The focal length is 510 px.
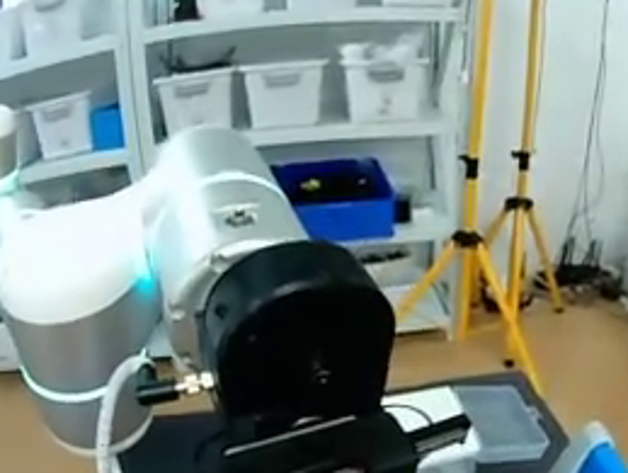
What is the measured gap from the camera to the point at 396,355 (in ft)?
6.91

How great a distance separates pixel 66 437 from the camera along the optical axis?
324 millimetres

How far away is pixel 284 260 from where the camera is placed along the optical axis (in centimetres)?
17.2

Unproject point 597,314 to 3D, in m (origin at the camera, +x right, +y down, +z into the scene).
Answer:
(1.413, 0.367, 2.266)

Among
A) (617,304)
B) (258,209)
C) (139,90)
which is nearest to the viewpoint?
(258,209)

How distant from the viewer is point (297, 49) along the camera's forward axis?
2.08 meters

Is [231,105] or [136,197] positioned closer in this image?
[136,197]

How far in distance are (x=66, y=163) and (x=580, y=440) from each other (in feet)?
6.43

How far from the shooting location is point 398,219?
6.568ft

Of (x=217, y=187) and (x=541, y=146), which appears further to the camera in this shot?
(x=541, y=146)

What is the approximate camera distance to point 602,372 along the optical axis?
185.2 centimetres

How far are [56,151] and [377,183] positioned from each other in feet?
4.38

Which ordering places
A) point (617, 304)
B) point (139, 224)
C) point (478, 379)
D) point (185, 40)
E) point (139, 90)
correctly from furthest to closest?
point (617, 304), point (185, 40), point (139, 90), point (478, 379), point (139, 224)

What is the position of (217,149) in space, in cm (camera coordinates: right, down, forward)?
(-6.8, -6.1, 34.9)

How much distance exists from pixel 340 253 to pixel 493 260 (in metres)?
2.48

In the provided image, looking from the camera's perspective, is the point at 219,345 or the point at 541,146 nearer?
the point at 219,345

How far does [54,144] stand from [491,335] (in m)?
2.04

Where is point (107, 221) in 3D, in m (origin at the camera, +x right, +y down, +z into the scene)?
(-0.133, -0.013, 0.311)

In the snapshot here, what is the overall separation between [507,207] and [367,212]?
61.5 centimetres

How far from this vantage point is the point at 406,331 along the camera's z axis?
7.333ft

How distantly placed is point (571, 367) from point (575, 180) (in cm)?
102.7

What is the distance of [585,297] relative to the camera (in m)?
2.42

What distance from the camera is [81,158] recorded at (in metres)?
1.83
